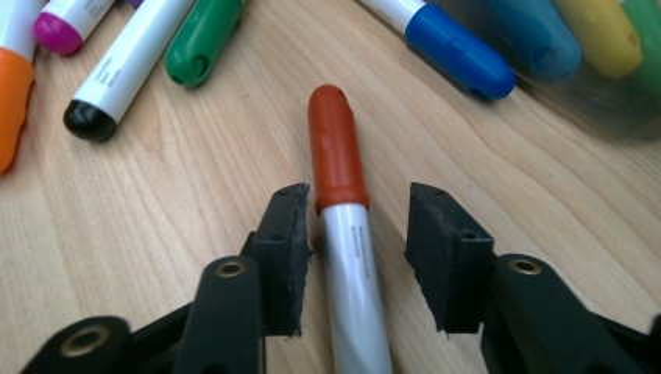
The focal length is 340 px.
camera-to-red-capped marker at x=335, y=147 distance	96 millimeters
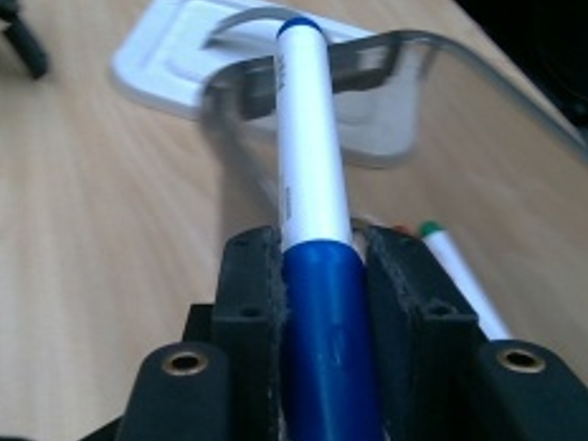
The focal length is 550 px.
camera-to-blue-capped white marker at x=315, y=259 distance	102 millimeters
